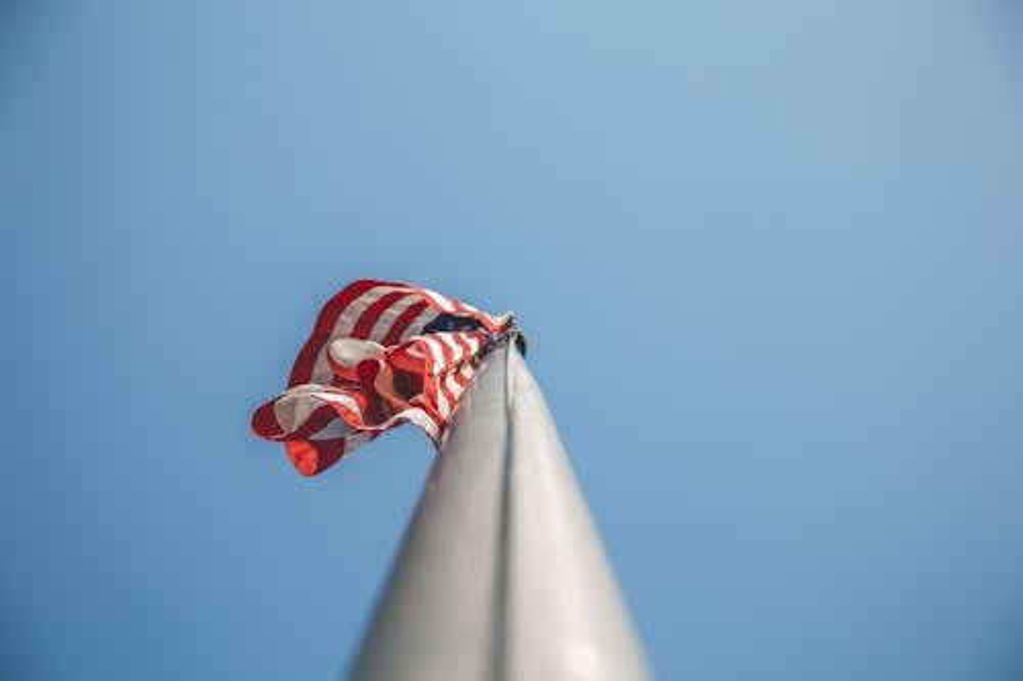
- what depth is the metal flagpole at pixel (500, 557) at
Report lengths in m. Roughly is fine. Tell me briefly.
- Somewhere near 1.7 meters.
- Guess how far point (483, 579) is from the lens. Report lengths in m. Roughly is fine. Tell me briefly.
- Its depth is about 1.7 meters.
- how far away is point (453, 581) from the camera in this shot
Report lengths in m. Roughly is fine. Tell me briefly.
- I'd estimate 1.7 meters.
